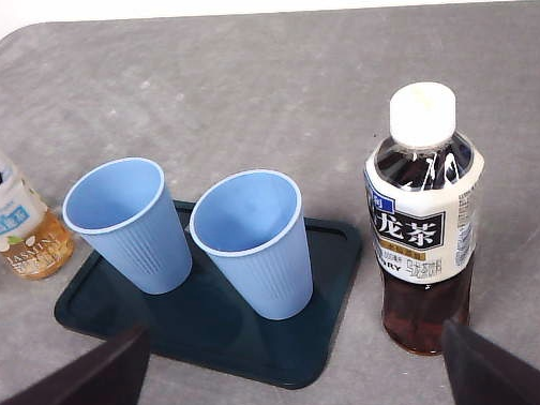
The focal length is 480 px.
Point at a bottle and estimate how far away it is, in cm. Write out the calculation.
Position in the image: (423, 171)
Opposite edges: (370, 212), (476, 223)
Size in the image = √((476 - 370)² + (223 - 212)²) = 107 px
Actual size ≈ 5.7 cm
Distance from the camera = focal length × actual size / size in the image = 480 × 5.7 / 107 = 25.6 cm
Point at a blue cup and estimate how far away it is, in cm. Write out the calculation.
Position in the image: (119, 206)
Opposite edges: (88, 174), (191, 264)
Size in the image = √((191 - 88)² + (264 - 174)²) = 137 px
Actual size ≈ 11.7 cm
Distance from the camera = focal length × actual size / size in the image = 480 × 11.7 / 137 = 41.0 cm
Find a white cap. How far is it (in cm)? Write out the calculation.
Position in the image: (423, 105)
Opposite edges: (390, 115), (454, 115)
Size in the image = 454 - 390 = 64 px
Actual size ≈ 2.9 cm
Distance from the camera = focal length × actual size / size in the image = 480 × 2.9 / 64 = 21.8 cm
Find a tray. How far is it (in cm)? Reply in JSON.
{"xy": [203, 325], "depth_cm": 41.0}
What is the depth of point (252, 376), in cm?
37.1
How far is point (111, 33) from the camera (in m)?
0.82
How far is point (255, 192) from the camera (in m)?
0.38
